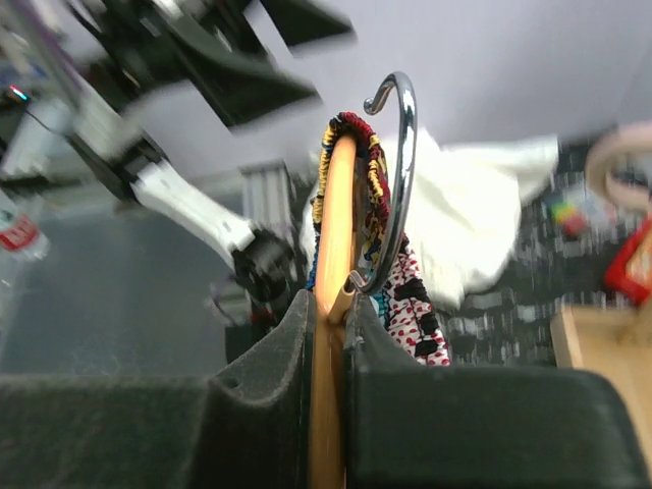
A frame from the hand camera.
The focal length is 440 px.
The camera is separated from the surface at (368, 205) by 206 millimetres.
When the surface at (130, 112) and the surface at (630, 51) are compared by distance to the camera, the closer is the surface at (130, 112).
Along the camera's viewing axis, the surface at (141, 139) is 681 millimetres out.
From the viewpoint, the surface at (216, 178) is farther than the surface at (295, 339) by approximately 845 millimetres.
